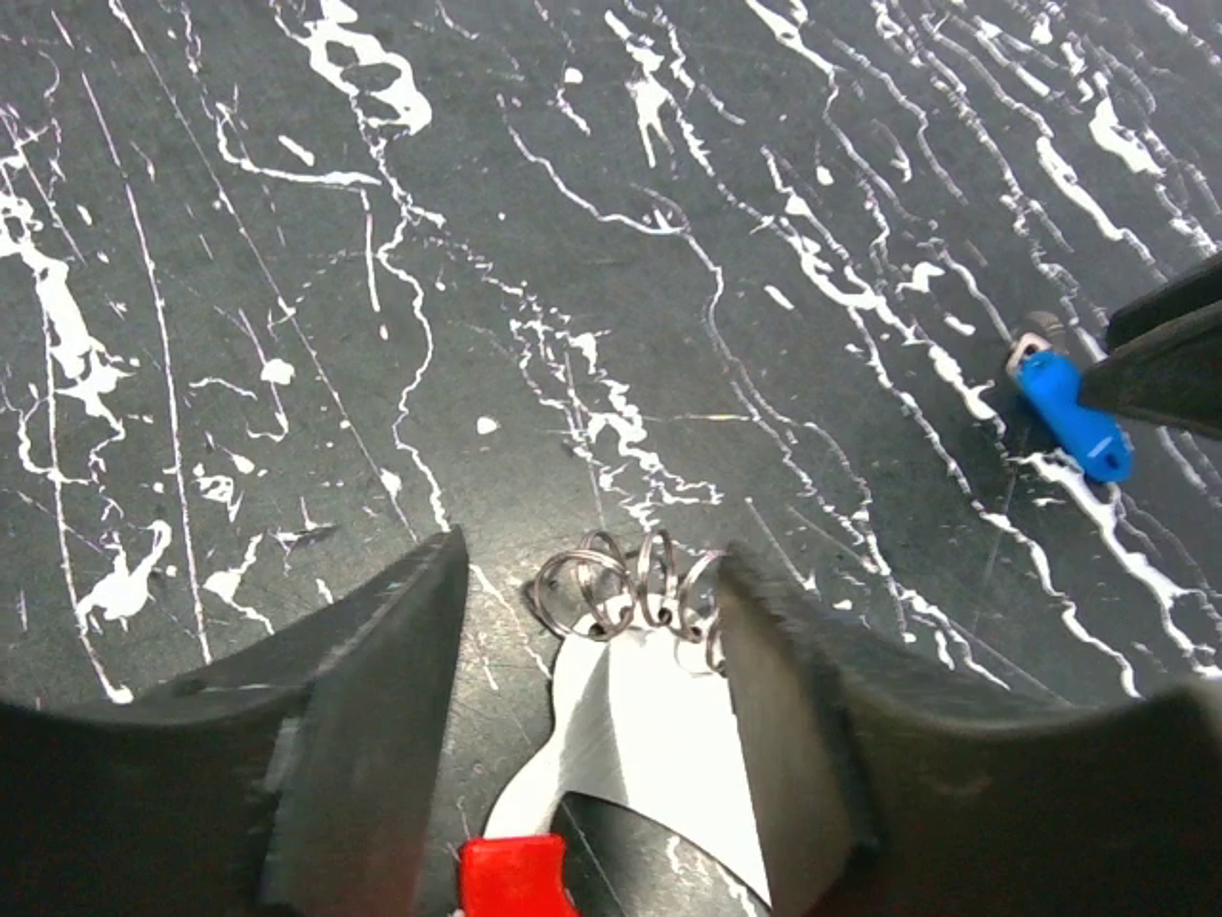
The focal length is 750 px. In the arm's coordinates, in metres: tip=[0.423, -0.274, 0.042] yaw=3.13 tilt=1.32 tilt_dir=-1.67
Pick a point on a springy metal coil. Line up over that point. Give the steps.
Springy metal coil: pixel (600, 553)
Going straight down, the gripper lands at: (554, 589)
Gap right in the picture ≈ 0.011 m
Gap up in the picture ≈ 0.009 m
Picture right, in the arm's axes = (cos(yaw), sin(yaw)) = (cos(3.13), sin(3.13)) = (-1.000, 0.012)
Picture up, in the arm's axes = (-sin(yaw), cos(yaw)) = (-0.012, -1.000)
Move = gap right × picture right + gap up × picture up = 0.011 × (-1.000, 0.012) + 0.009 × (-0.012, -1.000) = (-0.011, -0.009) m
Target = tip + move = (0.423, -0.274) + (-0.011, -0.009) = (0.412, -0.283) m
Length of the move = √((-0.011)² + (-0.009)²) = 0.014 m
Lined up before the move (within 0.02 m)? 0.014 < 0.02, so yes
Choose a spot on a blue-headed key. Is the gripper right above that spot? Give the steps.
Blue-headed key: pixel (1045, 377)
Going straight down, the gripper lands at: (554, 589)
Gap right in the picture ≈ 0.161 m
Gap up in the picture ≈ 0.082 m
Picture right, in the arm's axes = (cos(yaw), sin(yaw)) = (cos(3.13), sin(3.13)) = (-1.000, 0.012)
Picture up, in the arm's axes = (-sin(yaw), cos(yaw)) = (-0.012, -1.000)
Move = gap right × picture right + gap up × picture up = 0.161 × (-1.000, 0.012) + 0.082 × (-0.012, -1.000) = (-0.162, -0.080) m
Target = tip + move = (0.423, -0.274) + (-0.162, -0.080) = (0.261, -0.354) m
Length of the move = √((-0.162)² + (-0.080)²) = 0.181 m
Lined up (within 0.02 m)? 0.181 ≥ 0.02, so no
